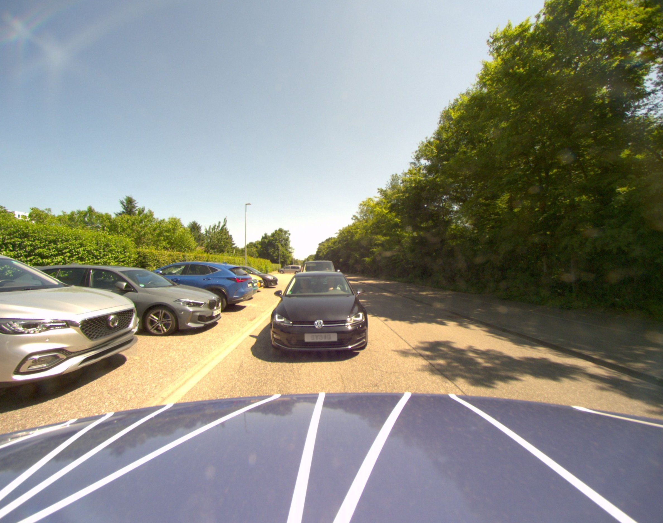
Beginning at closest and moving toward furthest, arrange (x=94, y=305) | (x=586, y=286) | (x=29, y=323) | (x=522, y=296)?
(x=29, y=323) → (x=94, y=305) → (x=586, y=286) → (x=522, y=296)

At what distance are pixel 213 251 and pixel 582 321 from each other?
28.0 metres

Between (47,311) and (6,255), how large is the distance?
6175 mm

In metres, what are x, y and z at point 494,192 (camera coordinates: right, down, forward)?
(7.51, -3.20, 12.09)

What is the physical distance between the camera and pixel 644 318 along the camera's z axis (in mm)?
7637

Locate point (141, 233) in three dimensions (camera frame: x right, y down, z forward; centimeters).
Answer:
(-1101, -160, 1427)

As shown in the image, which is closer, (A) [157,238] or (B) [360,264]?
(A) [157,238]

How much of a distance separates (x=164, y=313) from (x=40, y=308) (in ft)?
7.02

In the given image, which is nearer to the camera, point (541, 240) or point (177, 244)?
point (541, 240)

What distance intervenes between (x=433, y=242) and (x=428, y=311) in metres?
13.4

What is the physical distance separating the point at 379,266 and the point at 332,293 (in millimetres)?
34440

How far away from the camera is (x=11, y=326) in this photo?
246 centimetres

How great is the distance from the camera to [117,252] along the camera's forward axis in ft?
33.9

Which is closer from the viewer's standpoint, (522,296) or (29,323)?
(29,323)

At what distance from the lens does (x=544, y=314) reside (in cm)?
943

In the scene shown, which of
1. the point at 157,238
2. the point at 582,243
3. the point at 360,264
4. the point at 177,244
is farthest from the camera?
the point at 360,264

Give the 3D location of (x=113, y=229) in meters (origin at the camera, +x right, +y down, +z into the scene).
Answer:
(-11.95, -1.74, 13.46)

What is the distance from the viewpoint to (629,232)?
698 centimetres

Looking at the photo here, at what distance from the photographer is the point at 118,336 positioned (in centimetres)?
347

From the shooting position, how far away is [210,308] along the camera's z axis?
588 cm

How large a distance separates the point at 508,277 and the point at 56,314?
679 inches

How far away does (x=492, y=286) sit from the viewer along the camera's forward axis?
1490cm

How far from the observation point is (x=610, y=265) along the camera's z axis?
8.43 meters
